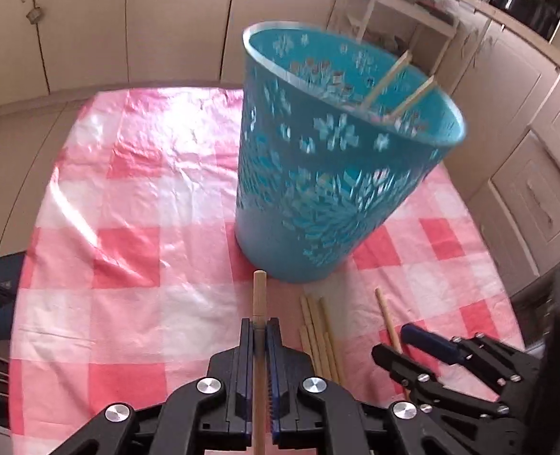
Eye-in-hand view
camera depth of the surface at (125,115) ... 29.8 centimeters
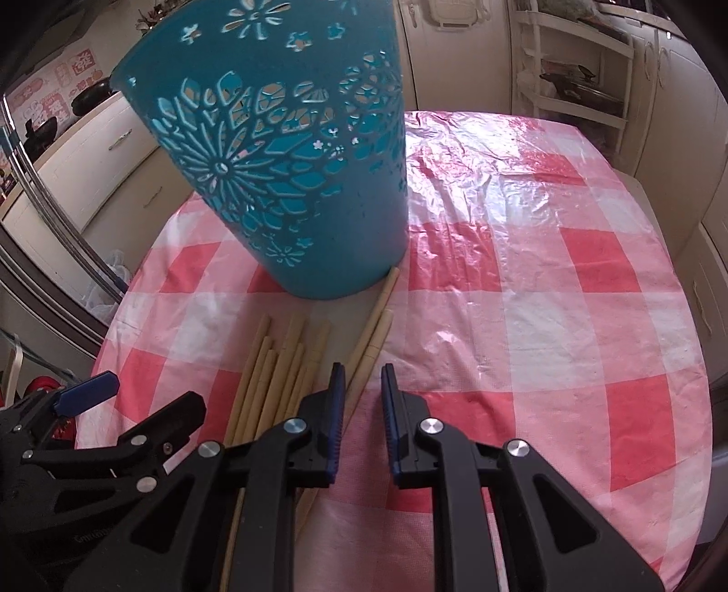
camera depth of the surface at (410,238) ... 17.6 centimeters
